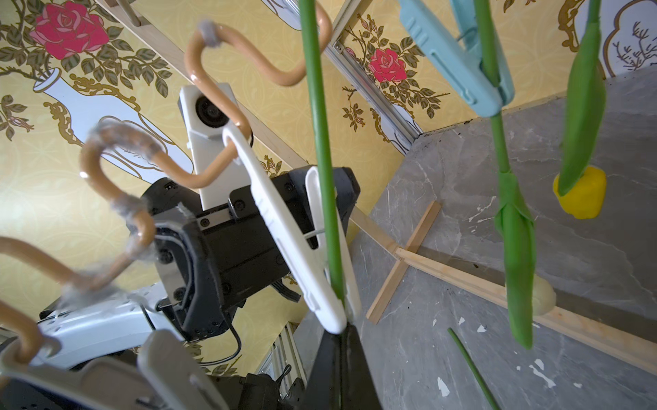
the surface at (429, 378) camera distance ... 32.3 centimetres
depth of the surface at (480, 286) ... 29.9 centimetres
the surface at (480, 286) distance from the surface at (609, 331) ... 11.4 centimetres
camera range to the surface at (549, 23) ... 39.0 centimetres
additional distance the surface at (382, 212) beyond the surface at (609, 331) ... 48.3 centimetres
the surface at (102, 117) depth estimate ... 53.4 centimetres
d(the surface at (382, 212), the surface at (396, 27)) ... 43.1 centimetres
lens-to-surface at (396, 27) distance ... 54.5 centimetres
